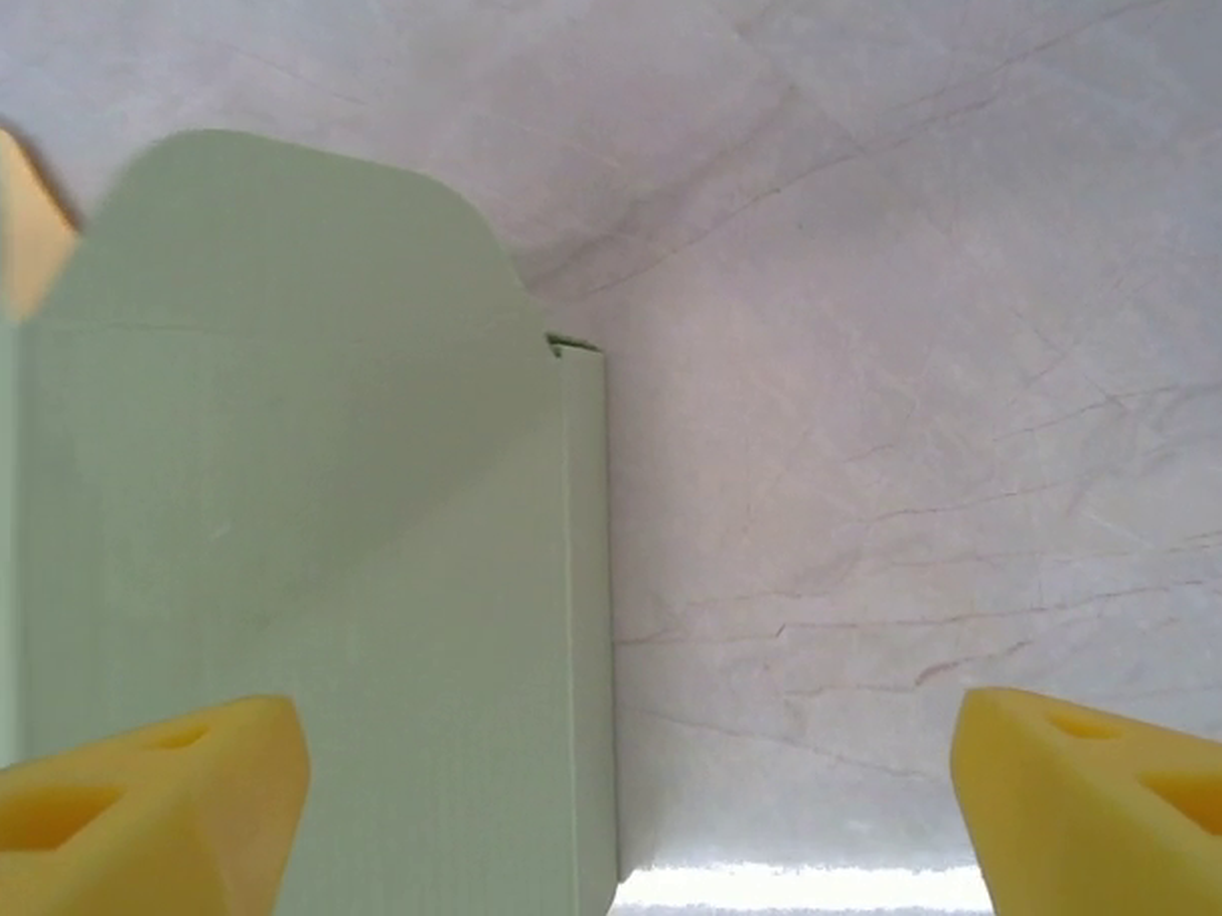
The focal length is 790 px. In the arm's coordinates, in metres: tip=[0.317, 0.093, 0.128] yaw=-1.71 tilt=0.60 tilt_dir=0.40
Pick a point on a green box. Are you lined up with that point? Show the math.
Green box: at (300, 554)
Spot straight below the gripper: (775, 590)
Offset right in the picture ≈ -0.071 m
Offset up in the picture ≈ 0.017 m
Picture right, in the arm's axes = (cos(yaw), sin(yaw)) = (cos(-1.71), sin(-1.71)) = (-0.139, -0.990)
Picture up, in the arm's axes = (-sin(yaw), cos(yaw)) = (0.990, -0.139)
Move = offset right * picture right + offset up * picture up = -0.071 * (-0.139, -0.990) + 0.017 * (0.990, -0.139) = (0.027, 0.068) m
Target = tip + move = (0.317, 0.093) + (0.027, 0.068) = (0.344, 0.161) m
Length of the move = sqrt(0.027^2 + 0.068^2) = 0.073 m
Lined up (within 0.02 m)? 0.073 >= 0.02, so no
